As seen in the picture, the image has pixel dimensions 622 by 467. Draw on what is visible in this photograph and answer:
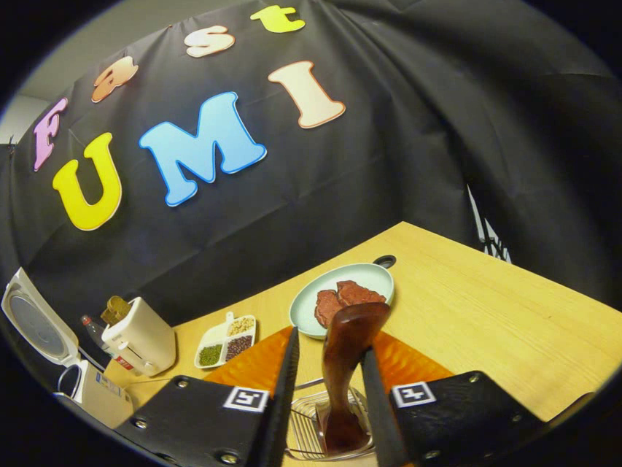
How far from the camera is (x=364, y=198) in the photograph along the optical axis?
659mm

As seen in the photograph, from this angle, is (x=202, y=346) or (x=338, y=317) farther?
(x=202, y=346)

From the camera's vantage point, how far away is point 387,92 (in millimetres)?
583

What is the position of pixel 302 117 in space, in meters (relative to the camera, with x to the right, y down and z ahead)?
(-0.028, -0.385, 0.614)

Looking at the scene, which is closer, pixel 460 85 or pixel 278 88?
pixel 460 85

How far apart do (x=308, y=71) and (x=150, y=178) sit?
615mm

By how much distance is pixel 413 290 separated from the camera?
0.35 metres

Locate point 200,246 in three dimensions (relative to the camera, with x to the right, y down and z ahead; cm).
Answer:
(-31.9, 4.5, 63.0)

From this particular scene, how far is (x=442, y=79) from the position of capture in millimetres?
453

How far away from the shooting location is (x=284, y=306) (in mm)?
483

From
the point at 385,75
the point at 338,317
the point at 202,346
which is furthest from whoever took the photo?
the point at 385,75

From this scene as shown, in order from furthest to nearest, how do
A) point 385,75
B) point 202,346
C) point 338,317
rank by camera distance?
point 385,75 > point 202,346 > point 338,317

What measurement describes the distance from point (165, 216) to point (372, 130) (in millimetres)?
672

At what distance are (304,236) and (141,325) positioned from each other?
0.51m

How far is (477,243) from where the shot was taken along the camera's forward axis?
644mm

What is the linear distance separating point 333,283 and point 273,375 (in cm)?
37.7

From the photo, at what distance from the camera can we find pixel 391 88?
574mm

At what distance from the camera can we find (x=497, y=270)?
0.28 m

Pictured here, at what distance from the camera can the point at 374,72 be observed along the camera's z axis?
0.57 metres

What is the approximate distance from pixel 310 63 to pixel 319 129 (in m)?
0.29

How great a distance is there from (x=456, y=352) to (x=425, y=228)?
52.2 centimetres

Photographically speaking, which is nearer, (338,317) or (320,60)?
(338,317)

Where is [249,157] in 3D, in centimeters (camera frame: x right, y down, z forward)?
(-17.7, -24.2, 61.9)
